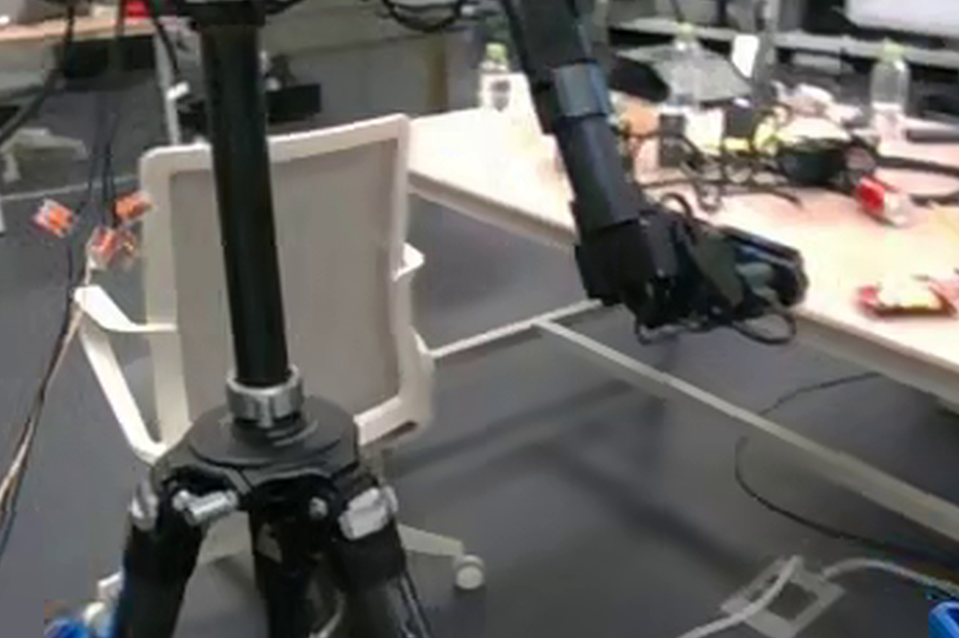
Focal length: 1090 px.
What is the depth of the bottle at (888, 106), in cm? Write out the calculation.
Physical size ≈ 19.4 cm
Edge pixels: (888, 42), (888, 142)
Apparent size = 142 - 42 = 100 px
Distance = focal length · physical size / apparent size = 1090 · 19.4 / 100 = 211.5 cm
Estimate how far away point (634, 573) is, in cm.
213.9
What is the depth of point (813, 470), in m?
2.470
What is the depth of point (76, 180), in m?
4.849
